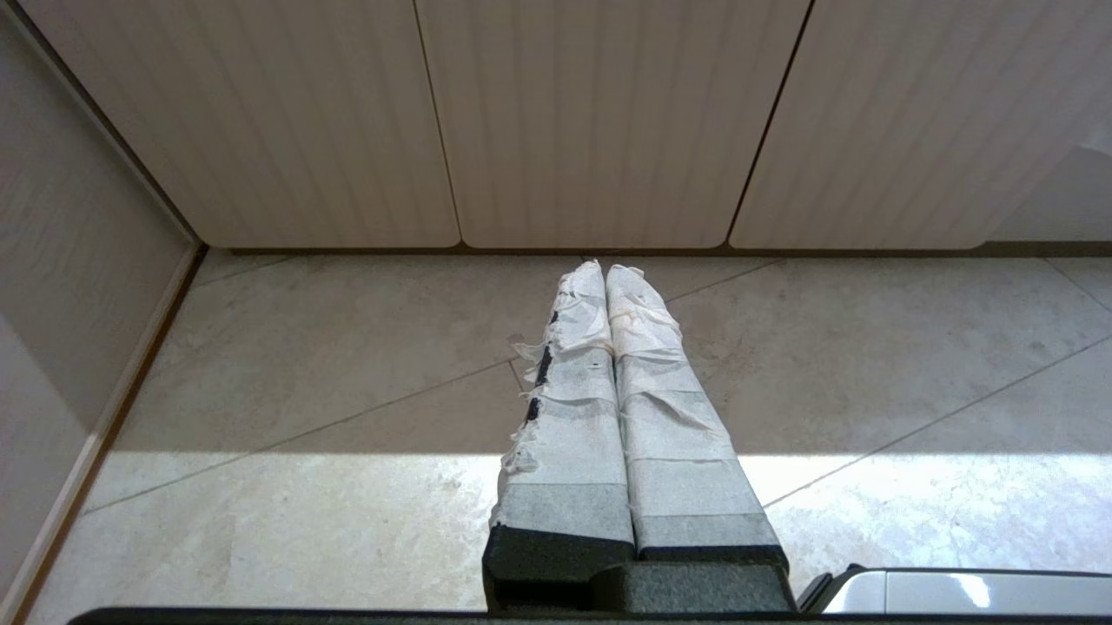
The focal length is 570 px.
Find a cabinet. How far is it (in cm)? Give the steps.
Pixel: (599, 130)
Endpoints: (440, 124), (764, 124)
Span in pixels = 764 - 440 = 324 px
Real span ~ 42.5 cm
Depth = focal length * real span / span in pixels = 570 * 42.5 / 324 = 74.8 cm
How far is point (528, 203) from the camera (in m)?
0.859
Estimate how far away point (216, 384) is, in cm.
85.0
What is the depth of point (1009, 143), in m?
0.755
